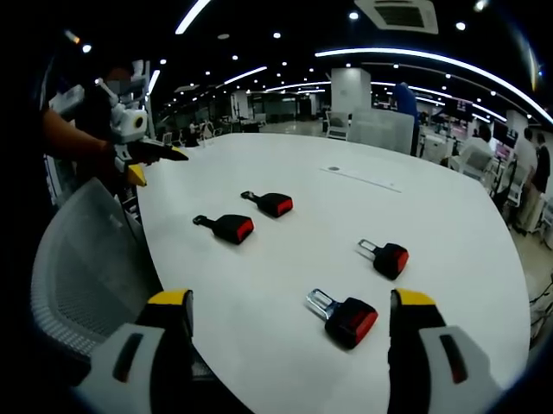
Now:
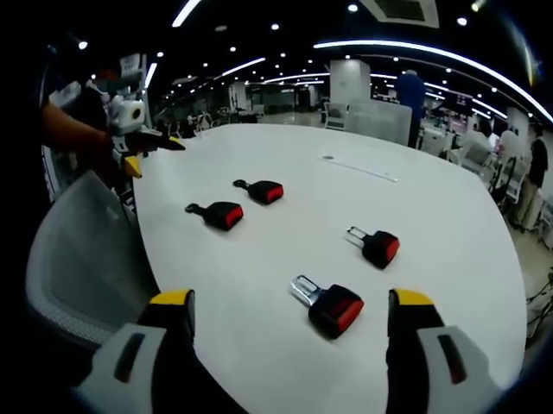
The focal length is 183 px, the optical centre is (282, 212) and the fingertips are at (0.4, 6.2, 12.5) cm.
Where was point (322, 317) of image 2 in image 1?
[339, 330]
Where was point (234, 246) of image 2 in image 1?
[246, 260]
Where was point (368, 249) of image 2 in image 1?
[379, 262]
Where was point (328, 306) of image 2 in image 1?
[345, 319]
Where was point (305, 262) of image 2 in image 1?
[317, 275]
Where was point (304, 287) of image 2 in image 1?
[320, 301]
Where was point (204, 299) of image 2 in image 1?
[216, 312]
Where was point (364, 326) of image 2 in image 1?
[377, 336]
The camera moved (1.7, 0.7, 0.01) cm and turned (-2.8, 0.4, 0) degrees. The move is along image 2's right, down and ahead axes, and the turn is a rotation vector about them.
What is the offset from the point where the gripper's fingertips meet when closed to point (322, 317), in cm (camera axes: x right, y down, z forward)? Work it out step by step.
Match in image 1: (339, 330)
Lens distortion: too large to triangulate
Depth ≈ 15.5 cm
Right of the camera ≈ 3.9 cm
Down from the camera ≈ 10.4 cm
Offset = (right, down, depth) - fingertips = (3.9, 10.4, 15.5) - (0.4, 6.2, 12.5) = (3.5, 4.2, 3.0) cm
Between the fingers? no
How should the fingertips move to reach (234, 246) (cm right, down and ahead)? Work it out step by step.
Match in image 1: (246, 260)
Lens distortion: small
Corrected for the turn = (246, 260) rotated by (2.8, -0.4, 0) degrees = (245, 251)
Parallax in x = 245 - 234 = 11 px
Pixels from centre = 245 - 282 = -37 px
Depth = (focal length * move right - pixels from centre * move ahead) / parallax = (183 * 1.7 - (-37) * 0.01) / 11 = (311.1 - (-0.37)) / 11 = 311.47 / 11 = 28.3 cm
Right of the camera ≈ -7.7 cm
Down from the camera ≈ 5.5 cm
Offset = (right, down, depth) - fingertips = (-7.7, 5.5, 28.3) - (0.4, 6.2, 12.5) = (-8.1, -0.7, 15.8) cm
Between the fingers? no
